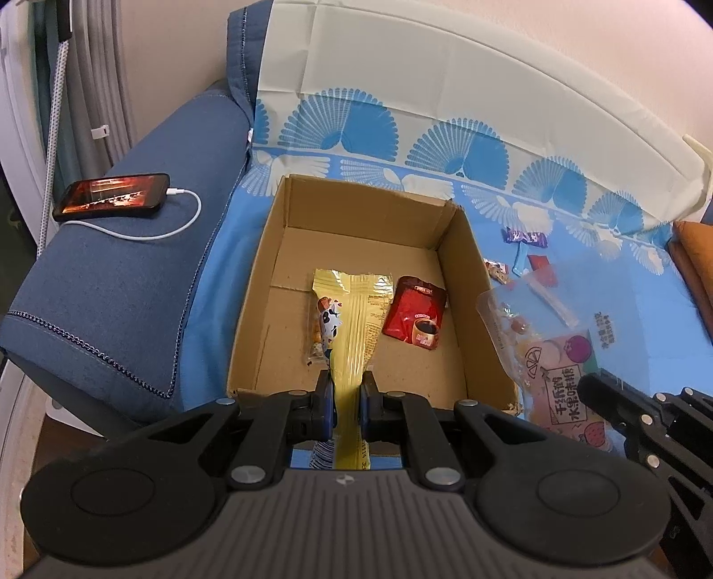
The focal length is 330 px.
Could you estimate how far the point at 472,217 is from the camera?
69.5 centimetres

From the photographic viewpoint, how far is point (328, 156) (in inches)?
28.47

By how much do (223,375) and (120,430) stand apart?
0.513ft

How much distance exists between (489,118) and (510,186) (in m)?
0.200

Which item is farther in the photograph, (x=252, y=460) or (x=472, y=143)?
(x=472, y=143)

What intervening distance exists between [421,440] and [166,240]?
37.7 cm

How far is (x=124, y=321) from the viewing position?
0.281m

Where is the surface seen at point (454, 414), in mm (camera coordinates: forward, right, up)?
(96, 34, -37)

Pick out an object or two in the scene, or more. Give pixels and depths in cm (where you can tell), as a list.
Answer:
- yellow snack packet (357, 330): 14.9 cm
- phone (112, 196): 32.4 cm
- red coffee sachet (415, 319): 45.8 cm
- open cardboard box (357, 214): 52.1 cm
- white cable (198, 209)

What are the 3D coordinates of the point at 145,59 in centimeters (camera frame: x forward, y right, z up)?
(65.7, -60.3, 71.3)

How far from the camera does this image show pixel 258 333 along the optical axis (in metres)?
0.394

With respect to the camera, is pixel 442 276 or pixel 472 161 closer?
pixel 442 276

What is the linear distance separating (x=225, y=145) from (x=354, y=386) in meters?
0.556

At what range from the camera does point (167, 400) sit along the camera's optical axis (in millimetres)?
320

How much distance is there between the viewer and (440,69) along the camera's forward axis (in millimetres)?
589

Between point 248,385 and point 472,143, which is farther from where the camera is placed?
point 472,143

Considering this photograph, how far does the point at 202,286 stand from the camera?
1.536 feet

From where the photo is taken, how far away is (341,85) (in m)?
0.615
